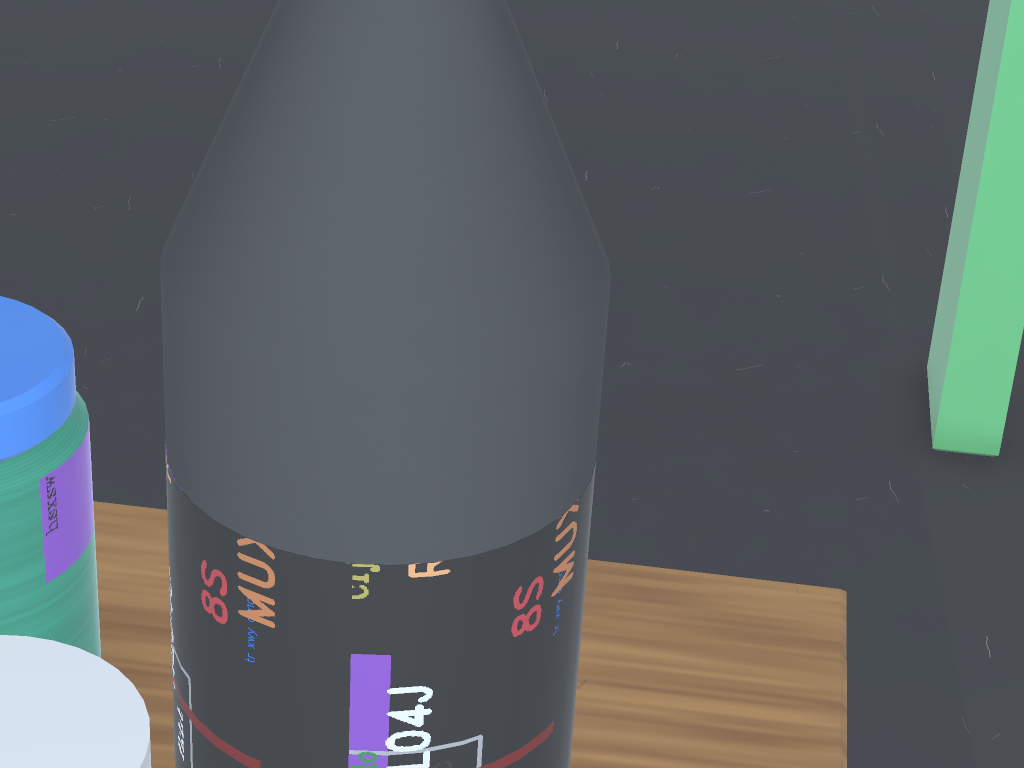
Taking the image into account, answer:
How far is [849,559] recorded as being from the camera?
67.41 inches

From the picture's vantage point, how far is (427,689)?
0.375 meters

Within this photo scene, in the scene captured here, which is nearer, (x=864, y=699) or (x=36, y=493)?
(x=36, y=493)

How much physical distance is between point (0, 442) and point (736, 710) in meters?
0.204

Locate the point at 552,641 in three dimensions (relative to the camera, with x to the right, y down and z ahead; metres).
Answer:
(0.007, 0.045, 0.389)

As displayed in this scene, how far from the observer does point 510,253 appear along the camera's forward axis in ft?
1.139

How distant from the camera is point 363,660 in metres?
0.370

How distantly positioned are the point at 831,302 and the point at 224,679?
1733 mm

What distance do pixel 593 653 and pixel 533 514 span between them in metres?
0.228

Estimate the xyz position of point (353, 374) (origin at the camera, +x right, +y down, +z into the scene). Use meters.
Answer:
(-0.025, -0.001, 0.343)

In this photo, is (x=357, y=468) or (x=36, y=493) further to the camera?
(x=36, y=493)

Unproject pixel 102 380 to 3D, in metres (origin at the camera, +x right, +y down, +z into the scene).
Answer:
(-0.348, -0.003, 1.884)

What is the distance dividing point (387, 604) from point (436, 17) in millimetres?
96

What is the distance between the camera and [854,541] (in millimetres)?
1734

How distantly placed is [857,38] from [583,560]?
2352mm

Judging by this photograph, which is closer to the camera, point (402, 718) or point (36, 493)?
point (402, 718)

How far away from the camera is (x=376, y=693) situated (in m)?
0.374

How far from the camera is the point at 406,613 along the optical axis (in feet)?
1.201

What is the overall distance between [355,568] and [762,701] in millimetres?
239

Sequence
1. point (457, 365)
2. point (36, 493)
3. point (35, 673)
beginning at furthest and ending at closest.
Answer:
point (36, 493) > point (457, 365) > point (35, 673)

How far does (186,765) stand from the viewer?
40.8 cm

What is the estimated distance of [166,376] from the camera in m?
0.373

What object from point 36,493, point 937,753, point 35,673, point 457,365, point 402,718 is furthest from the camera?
point 937,753
